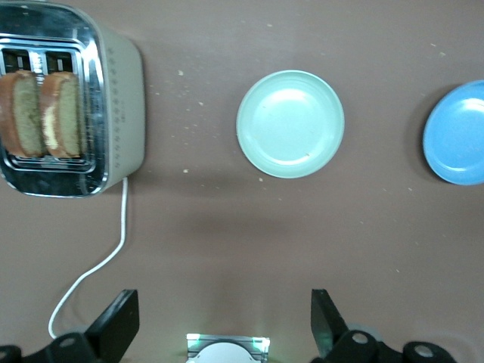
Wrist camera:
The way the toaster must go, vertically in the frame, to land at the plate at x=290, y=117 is down.
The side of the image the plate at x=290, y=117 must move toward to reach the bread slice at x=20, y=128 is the left.
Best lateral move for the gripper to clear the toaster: right.
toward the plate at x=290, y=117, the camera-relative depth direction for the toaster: farther
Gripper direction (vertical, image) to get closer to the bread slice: up.
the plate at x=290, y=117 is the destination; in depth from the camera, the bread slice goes farther
